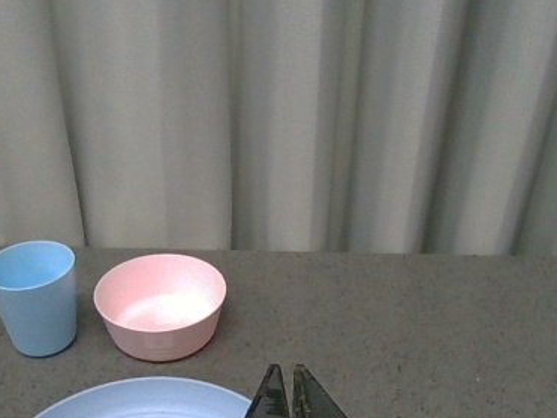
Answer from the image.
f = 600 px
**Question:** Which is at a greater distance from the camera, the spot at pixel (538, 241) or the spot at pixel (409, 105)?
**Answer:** The spot at pixel (538, 241)

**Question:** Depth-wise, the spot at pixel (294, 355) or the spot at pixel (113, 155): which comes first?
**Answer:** The spot at pixel (294, 355)

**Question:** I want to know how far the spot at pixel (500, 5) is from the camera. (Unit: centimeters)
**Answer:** Approximately 61.1 centimeters

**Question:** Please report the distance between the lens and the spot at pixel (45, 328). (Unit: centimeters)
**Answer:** Approximately 49.2 centimeters

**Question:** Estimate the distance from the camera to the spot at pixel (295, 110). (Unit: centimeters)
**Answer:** Approximately 62.7 centimeters

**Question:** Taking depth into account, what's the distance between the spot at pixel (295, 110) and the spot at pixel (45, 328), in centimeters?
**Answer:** Approximately 32.7 centimeters

